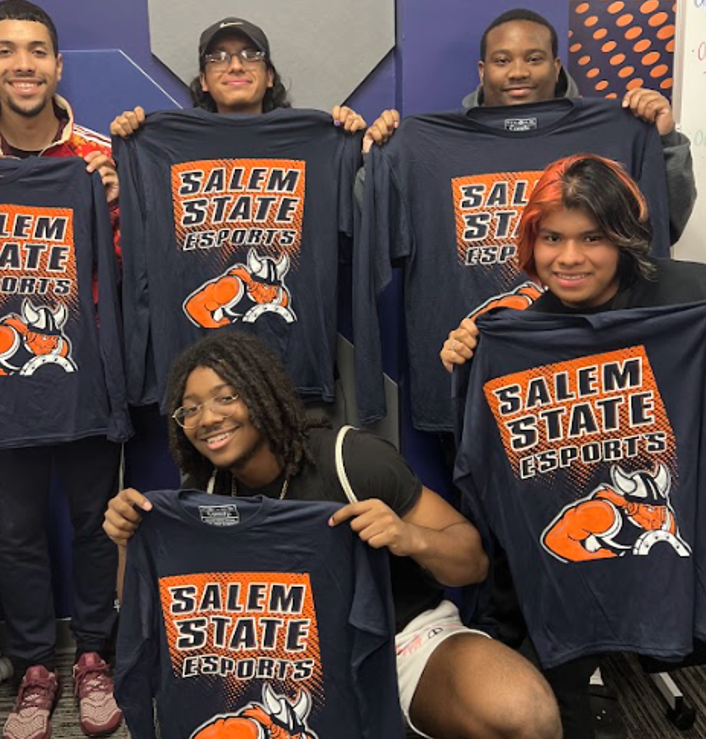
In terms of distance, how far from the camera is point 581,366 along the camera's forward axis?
1652 mm

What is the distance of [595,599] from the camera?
1.77 metres

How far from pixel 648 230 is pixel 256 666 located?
1.16 metres

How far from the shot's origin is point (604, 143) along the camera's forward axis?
206 cm

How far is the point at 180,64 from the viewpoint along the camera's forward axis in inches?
96.2

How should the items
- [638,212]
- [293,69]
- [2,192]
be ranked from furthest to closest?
1. [293,69]
2. [2,192]
3. [638,212]

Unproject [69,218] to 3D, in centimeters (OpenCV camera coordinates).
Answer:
(-74, -40, 211)

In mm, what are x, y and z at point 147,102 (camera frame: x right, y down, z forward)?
(-630, -817, 2466)

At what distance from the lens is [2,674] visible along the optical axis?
2510mm

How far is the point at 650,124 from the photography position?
6.72ft

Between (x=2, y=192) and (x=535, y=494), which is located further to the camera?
(x=2, y=192)

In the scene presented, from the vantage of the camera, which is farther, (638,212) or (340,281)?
(340,281)

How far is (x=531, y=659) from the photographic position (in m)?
1.94

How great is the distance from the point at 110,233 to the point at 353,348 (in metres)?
0.79

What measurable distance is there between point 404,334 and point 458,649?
3.23ft

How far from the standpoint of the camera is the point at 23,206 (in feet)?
6.88

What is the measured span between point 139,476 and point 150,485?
0.16 ft

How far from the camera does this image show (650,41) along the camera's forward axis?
264 cm

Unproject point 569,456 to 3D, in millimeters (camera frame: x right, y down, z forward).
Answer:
(450, 181, 1712)

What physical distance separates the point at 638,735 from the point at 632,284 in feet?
4.21

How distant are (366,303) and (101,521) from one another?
1.02 meters

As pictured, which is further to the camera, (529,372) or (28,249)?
(28,249)

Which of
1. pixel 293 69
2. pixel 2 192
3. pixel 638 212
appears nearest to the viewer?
pixel 638 212
